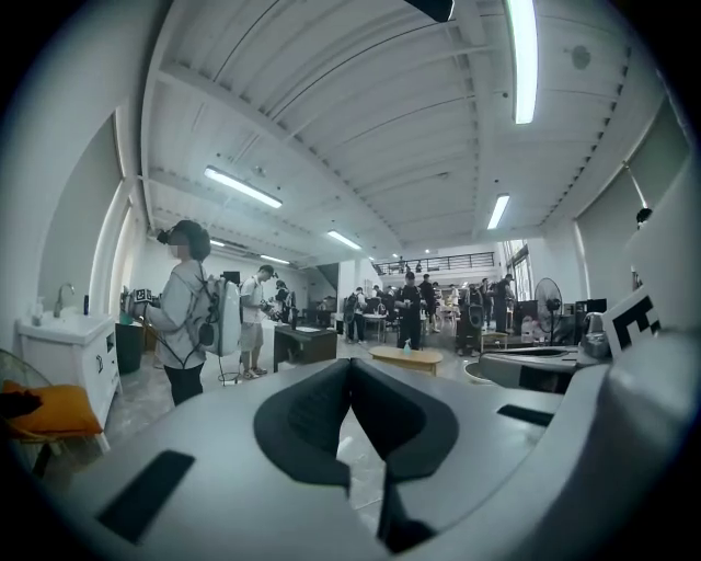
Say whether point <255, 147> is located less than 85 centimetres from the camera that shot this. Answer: No
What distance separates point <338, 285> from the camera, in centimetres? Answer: 555.0 centimetres
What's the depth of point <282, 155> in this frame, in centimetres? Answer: 181.0 centimetres
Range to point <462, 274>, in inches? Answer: 177.0 inches
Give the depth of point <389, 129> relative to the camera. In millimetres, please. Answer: 1463 millimetres
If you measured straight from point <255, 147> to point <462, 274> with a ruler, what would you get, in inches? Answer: 224.9 inches
